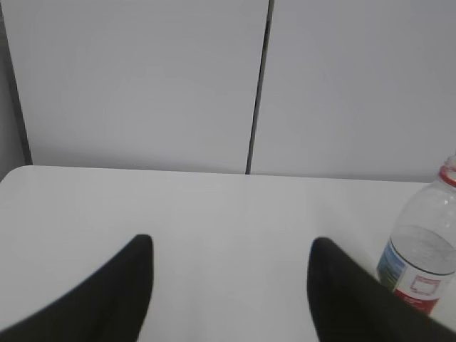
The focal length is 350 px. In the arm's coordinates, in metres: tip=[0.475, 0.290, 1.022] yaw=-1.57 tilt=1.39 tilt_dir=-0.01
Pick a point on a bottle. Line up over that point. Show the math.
Bottle: pixel (422, 249)
Going straight down, the gripper lands: below the image
Error right in the image ≈ 0.176 m
Error up in the image ≈ 0.141 m
Image right, in the arm's axes = (cos(yaw), sin(yaw)) = (cos(-1.57), sin(-1.57)) = (0.001, -1.000)
Image up, in the arm's axes = (-sin(yaw), cos(yaw)) = (1.000, 0.001)
Move = error right · image right + error up · image up = 0.176 · (0.001, -1.000) + 0.141 · (1.000, 0.001) = (0.141, -0.176) m
Goal = tip + move = (0.475, 0.290) + (0.141, -0.176) = (0.616, 0.114) m
Length of the move = √(0.141² + (-0.176)²) = 0.226 m
Lined up to begin with (within 0.02 m)? 0.226 ≥ 0.02, so no
